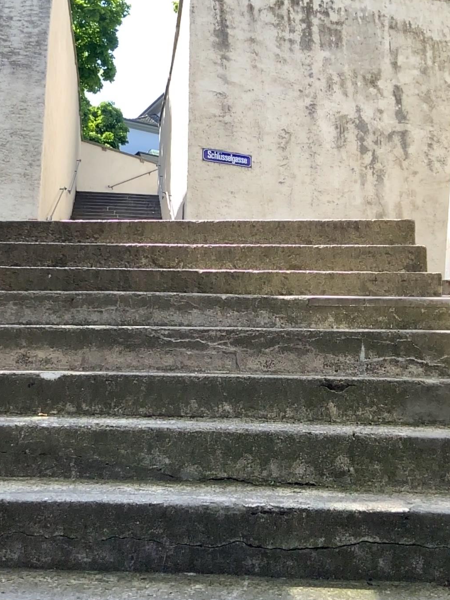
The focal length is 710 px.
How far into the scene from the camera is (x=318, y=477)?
1957 millimetres

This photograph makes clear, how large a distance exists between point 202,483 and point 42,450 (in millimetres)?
496

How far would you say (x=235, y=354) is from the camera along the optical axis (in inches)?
104

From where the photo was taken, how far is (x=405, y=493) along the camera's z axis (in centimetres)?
186

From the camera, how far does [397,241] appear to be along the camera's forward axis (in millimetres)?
3681

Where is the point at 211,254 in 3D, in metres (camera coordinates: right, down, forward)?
(-0.07, -0.23, 3.59)

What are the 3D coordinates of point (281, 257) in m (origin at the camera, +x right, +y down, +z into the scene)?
(0.28, -0.21, 3.54)

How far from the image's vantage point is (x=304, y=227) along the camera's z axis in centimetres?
391

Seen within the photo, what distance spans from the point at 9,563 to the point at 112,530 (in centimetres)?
26

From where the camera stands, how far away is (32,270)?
3.38 m

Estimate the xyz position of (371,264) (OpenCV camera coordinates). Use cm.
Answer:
(71, -17, 347)

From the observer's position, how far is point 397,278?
3342mm

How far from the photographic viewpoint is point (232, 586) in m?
1.59

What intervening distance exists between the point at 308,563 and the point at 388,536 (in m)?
0.20

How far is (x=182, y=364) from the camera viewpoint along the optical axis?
2.55 metres
